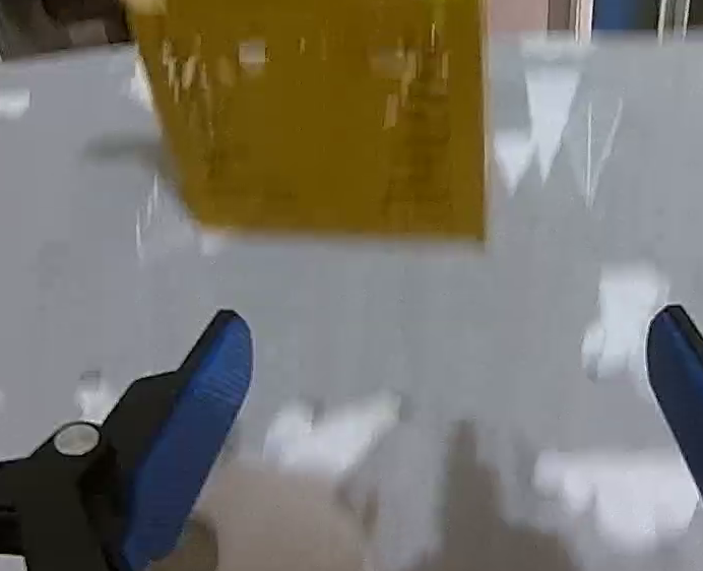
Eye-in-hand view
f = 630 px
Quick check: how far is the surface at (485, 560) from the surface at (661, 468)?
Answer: around 0.072 m
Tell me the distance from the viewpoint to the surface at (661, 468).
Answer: around 0.203 m
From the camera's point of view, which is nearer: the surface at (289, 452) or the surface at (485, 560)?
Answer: the surface at (485, 560)
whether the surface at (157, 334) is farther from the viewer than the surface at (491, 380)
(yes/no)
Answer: yes
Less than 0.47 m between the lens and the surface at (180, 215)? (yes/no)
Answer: yes
